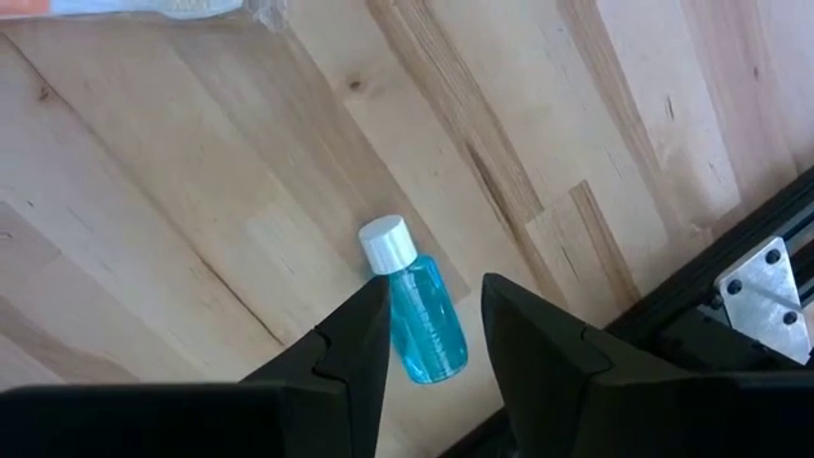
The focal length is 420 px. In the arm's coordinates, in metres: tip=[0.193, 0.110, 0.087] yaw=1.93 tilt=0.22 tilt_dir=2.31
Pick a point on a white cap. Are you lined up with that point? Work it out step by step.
White cap: pixel (388, 246)
Spot straight below the gripper: (386, 211)
Error right in the picture ≈ -0.001 m
Error up in the picture ≈ -0.012 m
Picture right, in the arm's axes = (cos(yaw), sin(yaw)) = (cos(1.93), sin(1.93)) = (-0.352, 0.936)
Picture up, in the arm's axes = (-sin(yaw), cos(yaw)) = (-0.936, -0.352)
Move = error right × picture right + error up × picture up = -0.001 × (-0.352, 0.936) + (-0.012) × (-0.936, -0.352) = (0.012, 0.003) m
Goal = tip + move = (0.193, 0.110) + (0.012, 0.003) = (0.205, 0.113) m
Length of the move = √(0.012² + 0.003²) = 0.012 m
Lined up (within 0.02 m)? 0.012 < 0.02, so yes
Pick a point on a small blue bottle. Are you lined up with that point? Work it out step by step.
Small blue bottle: pixel (427, 341)
Spot straight below the gripper: (386, 211)
Error right in the picture ≈ 0.019 m
Error up in the picture ≈ -0.065 m
Picture right, in the arm's axes = (cos(yaw), sin(yaw)) = (cos(1.93), sin(1.93)) = (-0.352, 0.936)
Picture up, in the arm's axes = (-sin(yaw), cos(yaw)) = (-0.936, -0.352)
Move = error right × picture right + error up × picture up = 0.019 × (-0.352, 0.936) + (-0.065) × (-0.936, -0.352) = (0.054, 0.041) m
Goal = tip + move = (0.193, 0.110) + (0.054, 0.041) = (0.247, 0.151) m
Length of the move = √(0.054² + 0.041²) = 0.068 m
Lined up (within 0.02 m)? 0.068 ≥ 0.02, so no
